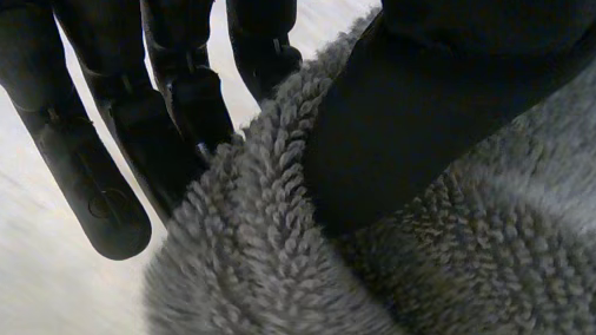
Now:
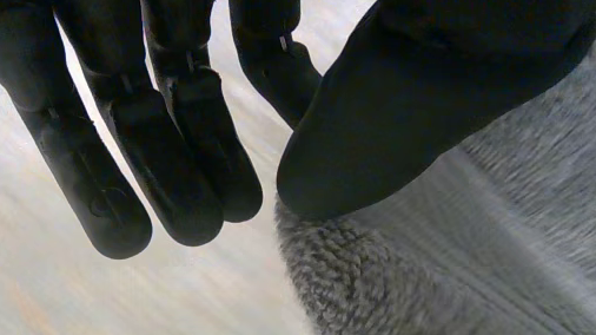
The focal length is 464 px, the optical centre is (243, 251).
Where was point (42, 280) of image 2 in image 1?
out of view
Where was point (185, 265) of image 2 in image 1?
out of view
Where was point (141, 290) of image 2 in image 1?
out of view
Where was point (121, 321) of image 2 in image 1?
out of view
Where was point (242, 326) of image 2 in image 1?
out of view
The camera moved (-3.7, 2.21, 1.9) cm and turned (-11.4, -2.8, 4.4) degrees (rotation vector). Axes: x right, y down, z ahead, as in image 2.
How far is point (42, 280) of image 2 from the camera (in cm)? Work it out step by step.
Same point in image 1: out of view, so can't triangulate
Estimated depth ≈ 56.6 cm
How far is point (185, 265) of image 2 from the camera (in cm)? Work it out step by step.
Same point in image 1: out of view, so can't triangulate
Estimated depth ≈ 55.8 cm
